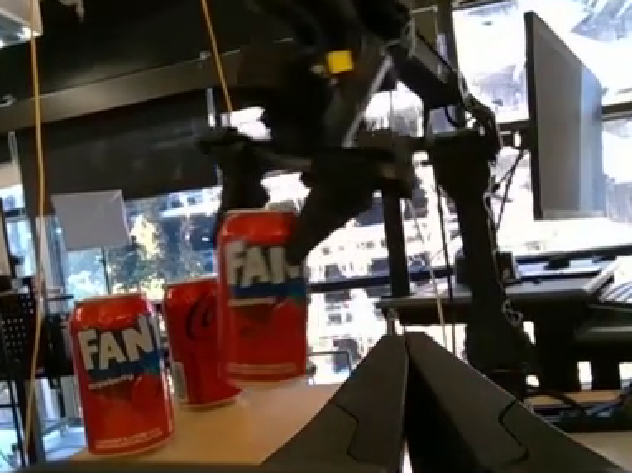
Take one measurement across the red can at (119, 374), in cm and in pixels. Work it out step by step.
Actual size ≈ 6.1 cm
Opposite edges: (78, 381), (163, 367)
Size in the image = √((163 - 78)² + (381 - 367)²) = 86 px
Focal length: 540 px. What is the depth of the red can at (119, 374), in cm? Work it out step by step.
Depth = focal length · actual size / size in the image = 540 · 6.1 / 86 = 38.3 cm
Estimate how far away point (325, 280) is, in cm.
331.3
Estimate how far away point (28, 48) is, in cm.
333.2
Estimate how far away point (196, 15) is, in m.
3.217
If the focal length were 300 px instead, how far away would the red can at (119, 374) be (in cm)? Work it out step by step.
Depth = focal length · actual size / size in the image = 300 · 6.1 / 86 = 21.3 cm
